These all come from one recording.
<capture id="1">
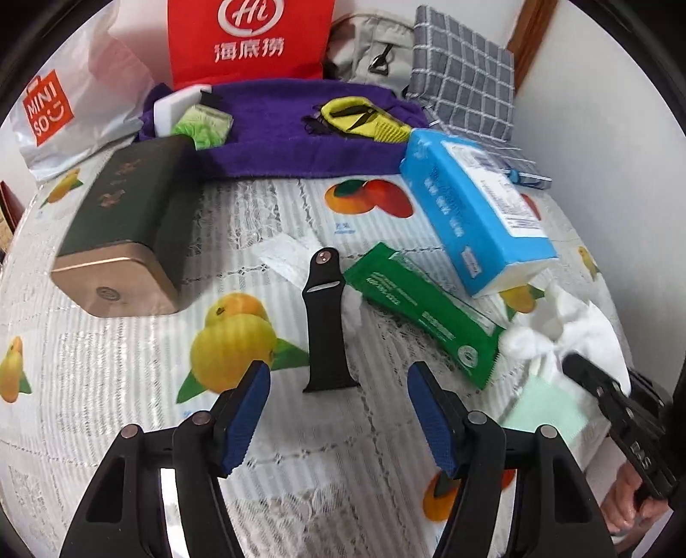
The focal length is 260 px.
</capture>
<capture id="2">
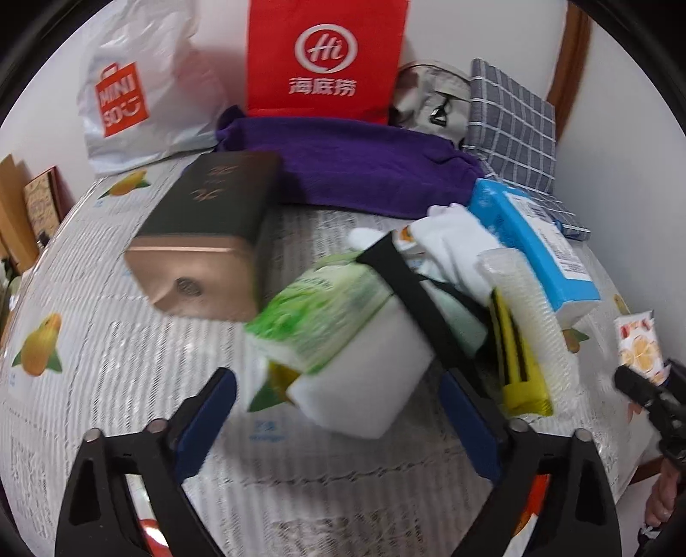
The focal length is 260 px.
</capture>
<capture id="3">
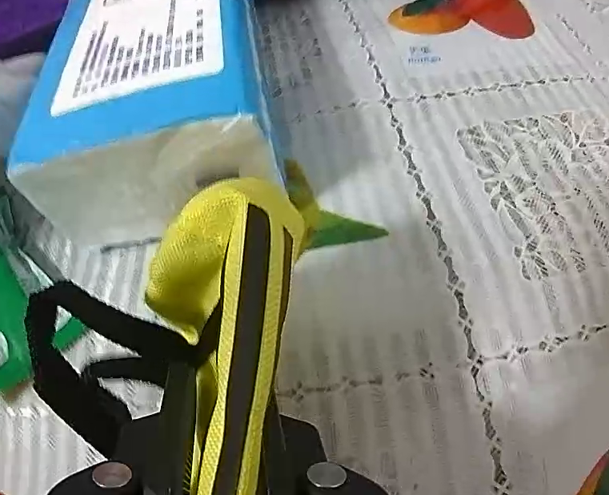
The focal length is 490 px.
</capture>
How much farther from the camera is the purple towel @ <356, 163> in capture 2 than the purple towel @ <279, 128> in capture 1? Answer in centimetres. 5.3 centimetres
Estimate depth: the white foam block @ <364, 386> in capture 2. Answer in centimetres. approximately 10.8 centimetres
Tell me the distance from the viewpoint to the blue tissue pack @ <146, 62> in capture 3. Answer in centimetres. approximately 15.8 centimetres
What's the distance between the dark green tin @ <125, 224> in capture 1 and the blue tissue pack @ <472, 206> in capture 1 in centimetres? approximately 21.9 centimetres
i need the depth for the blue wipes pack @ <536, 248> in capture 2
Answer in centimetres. approximately 16.7 centimetres
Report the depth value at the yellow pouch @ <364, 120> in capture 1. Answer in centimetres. approximately 24.3 centimetres
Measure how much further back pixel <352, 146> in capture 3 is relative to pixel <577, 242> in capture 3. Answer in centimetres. approximately 4.0 centimetres
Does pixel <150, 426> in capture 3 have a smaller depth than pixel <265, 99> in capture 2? yes
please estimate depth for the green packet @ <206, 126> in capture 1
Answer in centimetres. approximately 18.4 centimetres
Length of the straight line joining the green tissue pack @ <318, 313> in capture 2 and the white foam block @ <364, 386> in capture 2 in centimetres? approximately 3.8 centimetres
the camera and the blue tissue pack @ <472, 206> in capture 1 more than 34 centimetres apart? no
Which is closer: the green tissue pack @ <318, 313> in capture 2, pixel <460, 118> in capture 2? the green tissue pack @ <318, 313> in capture 2
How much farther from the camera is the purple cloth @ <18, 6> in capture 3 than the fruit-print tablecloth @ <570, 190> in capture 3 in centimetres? approximately 19.0 centimetres
